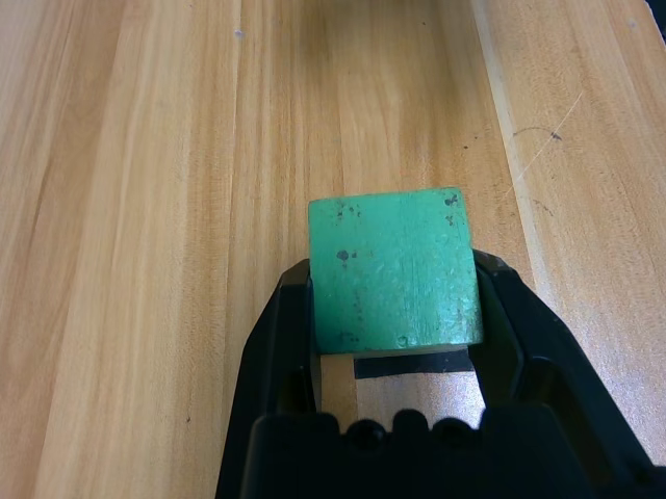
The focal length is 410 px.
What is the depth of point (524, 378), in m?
0.08
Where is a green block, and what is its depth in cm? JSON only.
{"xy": [393, 274], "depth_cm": 10.2}
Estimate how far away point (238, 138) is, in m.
0.23
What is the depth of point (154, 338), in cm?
19.3
